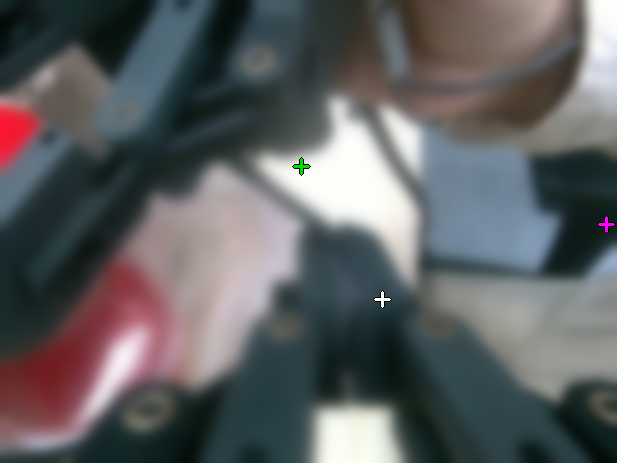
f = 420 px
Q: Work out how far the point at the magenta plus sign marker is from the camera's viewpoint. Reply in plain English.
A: The camera depth at the point at the magenta plus sign marker is 51.6 centimetres.
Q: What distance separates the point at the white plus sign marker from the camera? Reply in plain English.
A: Along the camera's viewing axis, the point at the white plus sign marker is 10.0 centimetres out.
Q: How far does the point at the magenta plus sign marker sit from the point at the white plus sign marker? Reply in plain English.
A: The point at the magenta plus sign marker lies at a distance from the point at the white plus sign marker of about 53.9 centimetres.
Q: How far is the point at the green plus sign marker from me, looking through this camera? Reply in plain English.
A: In this image, the depth of the point at the green plus sign marker is roughly 48.4 centimetres.
